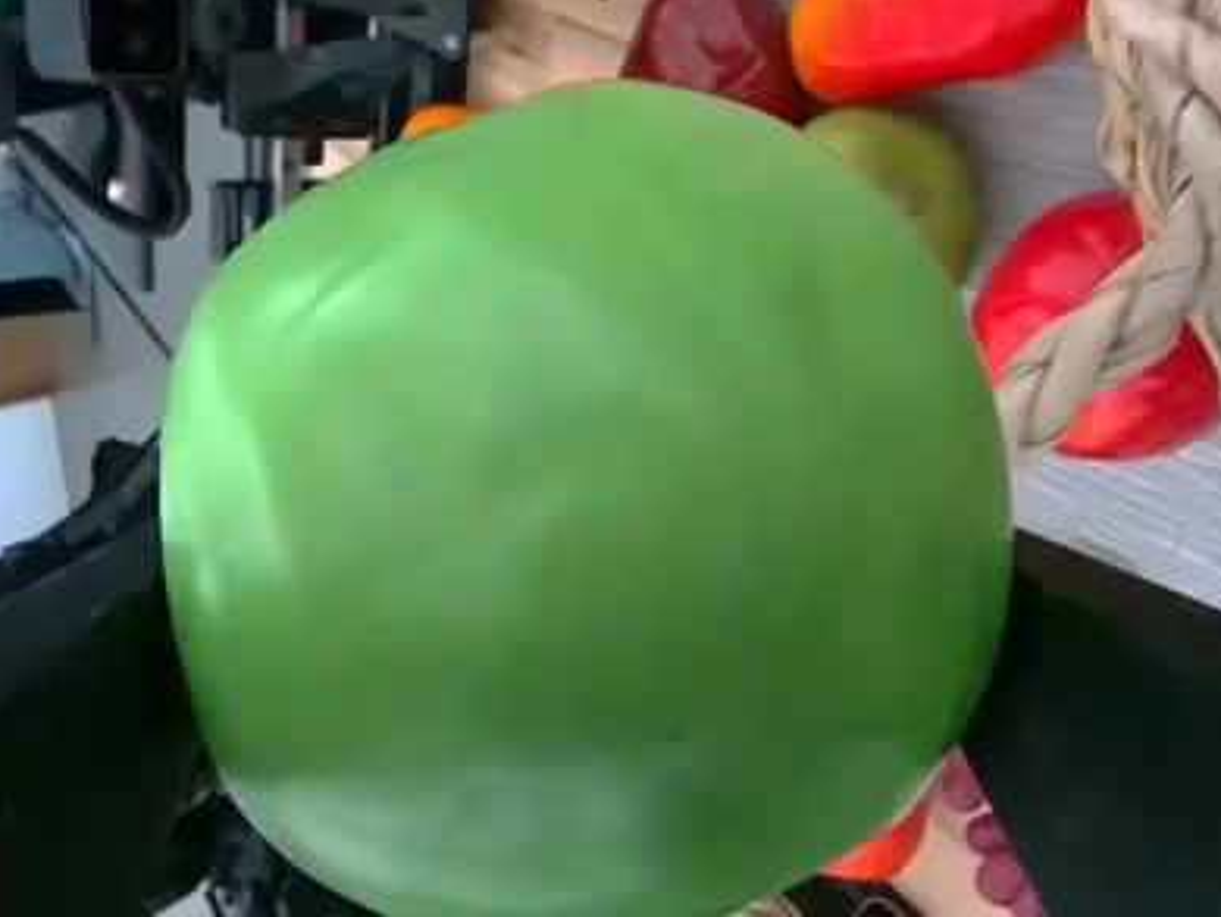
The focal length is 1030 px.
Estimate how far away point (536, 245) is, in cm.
7.5
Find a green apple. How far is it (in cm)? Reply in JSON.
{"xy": [590, 480], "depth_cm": 7.2}
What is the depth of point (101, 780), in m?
0.076
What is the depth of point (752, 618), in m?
0.073
